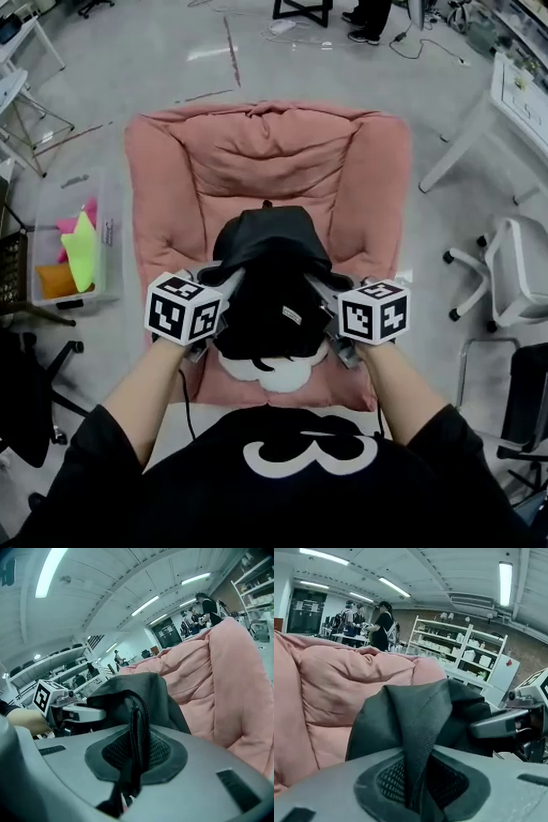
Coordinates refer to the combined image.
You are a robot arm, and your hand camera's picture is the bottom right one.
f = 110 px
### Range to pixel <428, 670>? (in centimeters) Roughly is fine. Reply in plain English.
The estimated depth of pixel <428, 670> from the camera is 47 centimeters.

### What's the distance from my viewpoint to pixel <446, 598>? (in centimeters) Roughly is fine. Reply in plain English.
From the lens, pixel <446, 598> is about 325 centimeters away.

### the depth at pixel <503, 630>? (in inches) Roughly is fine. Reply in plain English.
Pixel <503, 630> sits 104 inches from the camera.

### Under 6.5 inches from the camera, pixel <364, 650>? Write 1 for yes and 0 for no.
0

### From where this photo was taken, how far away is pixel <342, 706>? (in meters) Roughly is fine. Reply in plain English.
Pixel <342, 706> appears at a camera distance of 0.27 meters.

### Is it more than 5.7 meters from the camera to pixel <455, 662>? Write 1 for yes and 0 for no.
0

